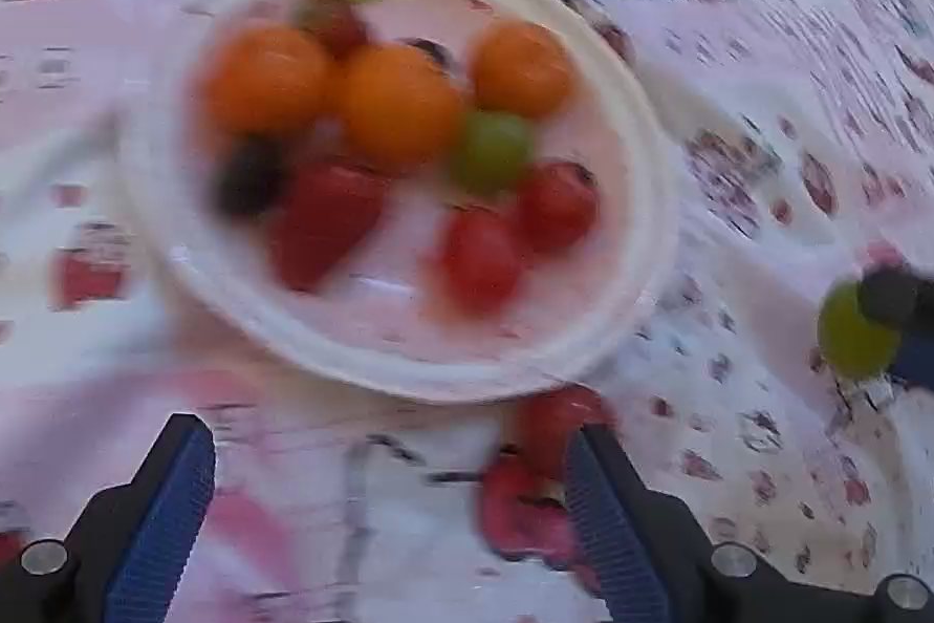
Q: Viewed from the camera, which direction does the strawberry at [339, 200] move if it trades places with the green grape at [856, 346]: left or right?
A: right
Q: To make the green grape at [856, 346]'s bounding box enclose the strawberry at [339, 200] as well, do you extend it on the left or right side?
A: left
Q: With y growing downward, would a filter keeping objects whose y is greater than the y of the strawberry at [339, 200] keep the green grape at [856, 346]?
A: yes
